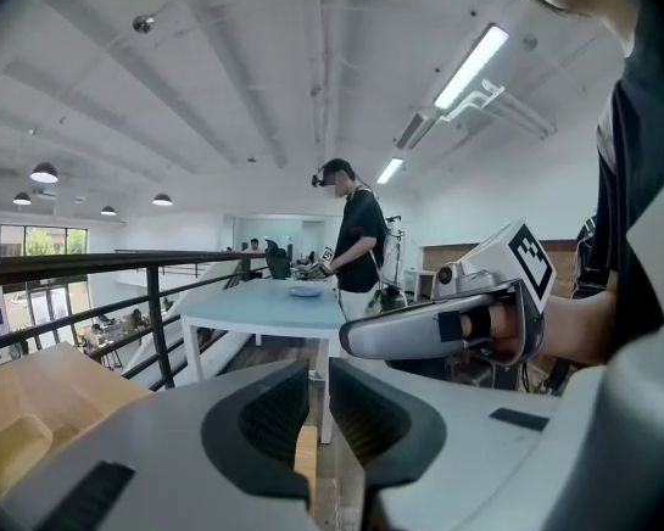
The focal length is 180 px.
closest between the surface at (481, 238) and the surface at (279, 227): the surface at (481, 238)
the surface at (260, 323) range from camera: 0.8 metres
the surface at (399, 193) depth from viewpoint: 5.0 metres
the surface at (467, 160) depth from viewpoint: 2.9 metres
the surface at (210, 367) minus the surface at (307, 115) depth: -1.7 metres
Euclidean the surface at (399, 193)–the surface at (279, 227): 3.9 metres
